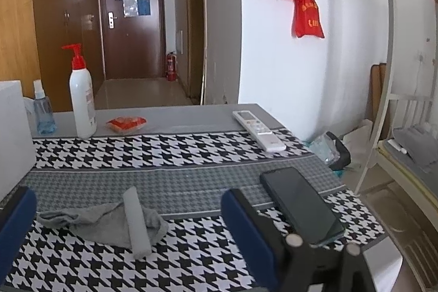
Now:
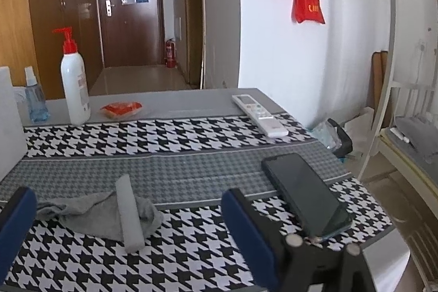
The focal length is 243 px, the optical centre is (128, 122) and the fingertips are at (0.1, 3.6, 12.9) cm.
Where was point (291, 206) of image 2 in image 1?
[287, 216]
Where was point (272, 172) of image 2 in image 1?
[269, 185]
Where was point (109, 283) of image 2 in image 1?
[118, 286]
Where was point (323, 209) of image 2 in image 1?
[318, 219]
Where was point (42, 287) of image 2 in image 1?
[55, 291]
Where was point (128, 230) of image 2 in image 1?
[136, 239]
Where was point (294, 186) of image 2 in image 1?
[291, 198]
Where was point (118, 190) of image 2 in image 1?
[126, 201]
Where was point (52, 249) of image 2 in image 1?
[64, 255]
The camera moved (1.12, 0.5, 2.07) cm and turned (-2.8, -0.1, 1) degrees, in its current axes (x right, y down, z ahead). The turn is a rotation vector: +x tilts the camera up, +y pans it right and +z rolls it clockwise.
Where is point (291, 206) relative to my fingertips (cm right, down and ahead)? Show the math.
In image 1: (287, 216)
Lens distortion: too large to triangulate
Depth ≈ 23.3 cm
Right of the camera ≈ 19.8 cm
Down from the camera ≈ 10.2 cm
From the fingertips = (right, down, depth) - fingertips = (19.8, 10.2, 23.3) - (0.1, 3.6, 12.9) = (19.7, 6.6, 10.4) cm
Would the fingertips close on that exact spot? no
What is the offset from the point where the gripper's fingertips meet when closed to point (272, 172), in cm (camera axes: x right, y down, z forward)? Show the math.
In image 1: (269, 185)
Lens distortion: too large to triangulate
Depth ≈ 29.1 cm
Right of the camera ≈ 20.1 cm
Down from the camera ≈ 7.0 cm
From the fingertips = (right, down, depth) - fingertips = (20.1, 7.0, 29.1) - (0.1, 3.6, 12.9) = (20.0, 3.4, 16.2) cm
Would the fingertips close on that exact spot? no
